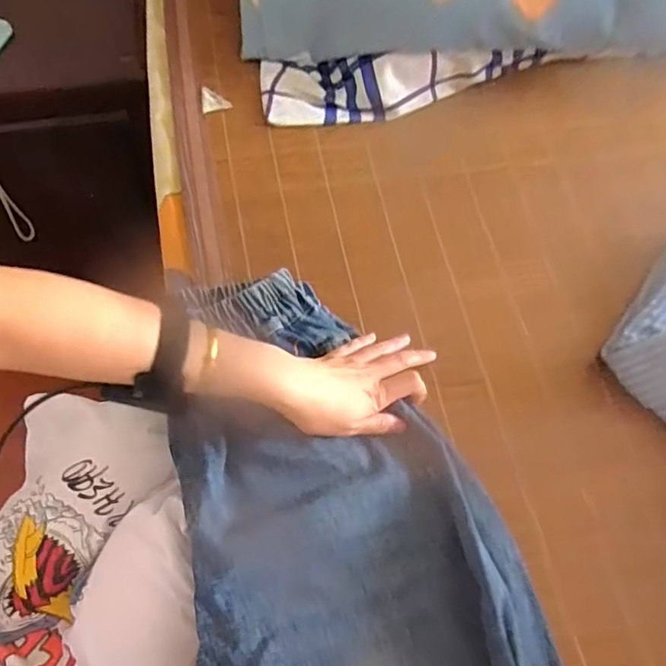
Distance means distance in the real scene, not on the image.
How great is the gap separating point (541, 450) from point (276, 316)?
10.38 inches

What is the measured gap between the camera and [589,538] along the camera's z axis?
48.5 centimetres

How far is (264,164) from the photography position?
2.103ft

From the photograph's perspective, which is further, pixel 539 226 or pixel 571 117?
pixel 571 117

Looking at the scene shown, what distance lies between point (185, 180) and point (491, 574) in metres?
0.486

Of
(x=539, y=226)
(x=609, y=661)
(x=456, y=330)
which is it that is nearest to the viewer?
(x=609, y=661)

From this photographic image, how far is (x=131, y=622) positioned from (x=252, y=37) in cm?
63.5

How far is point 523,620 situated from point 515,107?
0.546 metres

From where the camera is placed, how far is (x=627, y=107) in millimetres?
721

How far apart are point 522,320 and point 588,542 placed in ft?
0.706

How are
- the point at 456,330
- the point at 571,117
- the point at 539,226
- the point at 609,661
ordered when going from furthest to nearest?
the point at 571,117 → the point at 539,226 → the point at 456,330 → the point at 609,661

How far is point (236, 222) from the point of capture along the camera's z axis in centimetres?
60.8

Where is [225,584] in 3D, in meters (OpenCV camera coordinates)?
(-0.080, 0.189, 0.386)

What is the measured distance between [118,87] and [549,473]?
2.086 ft

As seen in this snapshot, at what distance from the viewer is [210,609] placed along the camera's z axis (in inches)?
14.95

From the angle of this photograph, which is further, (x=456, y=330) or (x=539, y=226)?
(x=539, y=226)

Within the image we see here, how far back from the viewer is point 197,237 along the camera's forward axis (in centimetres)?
59.8

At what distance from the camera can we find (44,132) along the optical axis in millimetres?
710

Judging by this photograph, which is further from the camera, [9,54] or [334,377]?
[9,54]

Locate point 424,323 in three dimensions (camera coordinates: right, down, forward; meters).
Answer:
(0.084, -0.003, 0.575)

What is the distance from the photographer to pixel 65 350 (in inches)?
13.40

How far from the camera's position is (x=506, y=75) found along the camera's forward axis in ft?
2.396

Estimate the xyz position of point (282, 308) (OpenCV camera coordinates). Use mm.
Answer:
(-49, -18, 508)
